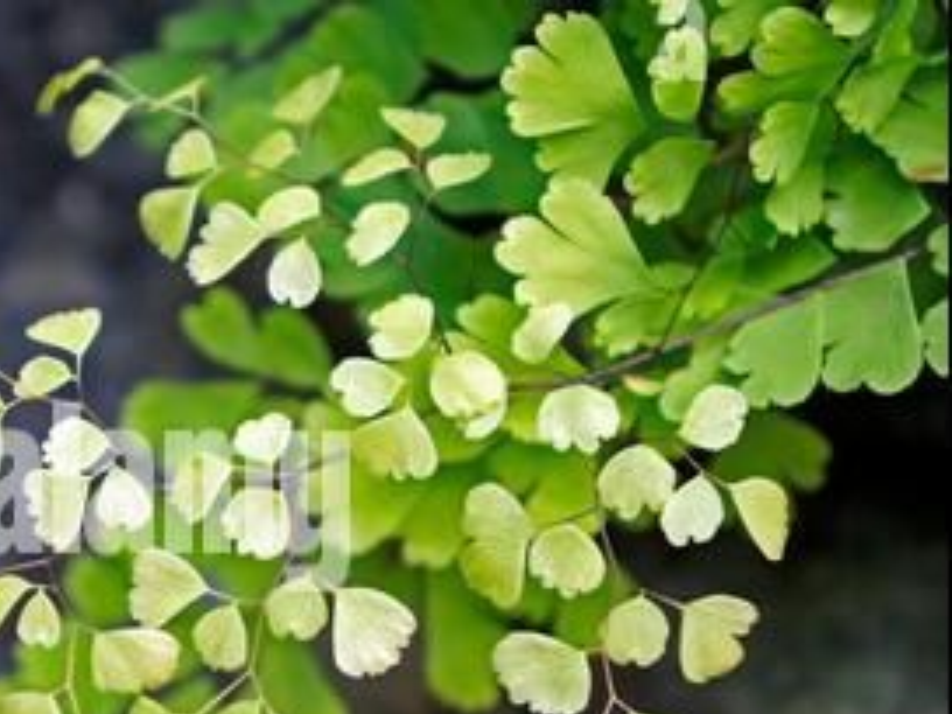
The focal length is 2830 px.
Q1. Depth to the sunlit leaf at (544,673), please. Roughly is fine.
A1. Roughly 0.32 metres.

